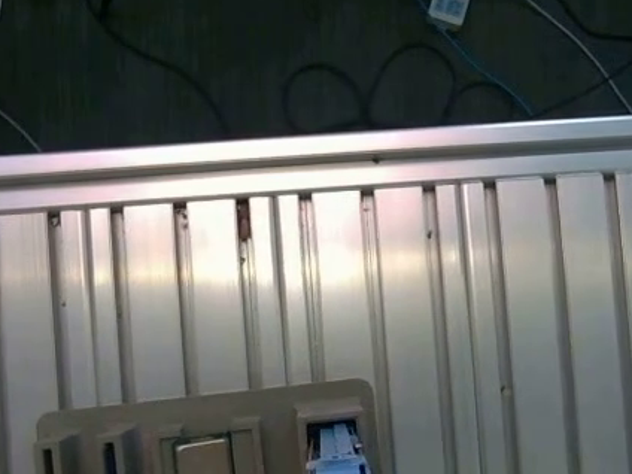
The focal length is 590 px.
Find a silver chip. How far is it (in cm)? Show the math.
Position in the image: (204, 465)
Endpoints: (177, 469), (232, 464)
Span in the image = √((232 - 177)² + (469 - 464)²) = 55 px
True span ≈ 3.2 cm
Depth = focal length · true span / span in the image = 590 · 3.2 / 55 = 34.3 cm
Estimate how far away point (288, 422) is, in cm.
36.3
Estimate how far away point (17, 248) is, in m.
0.370
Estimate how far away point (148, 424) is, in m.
0.361
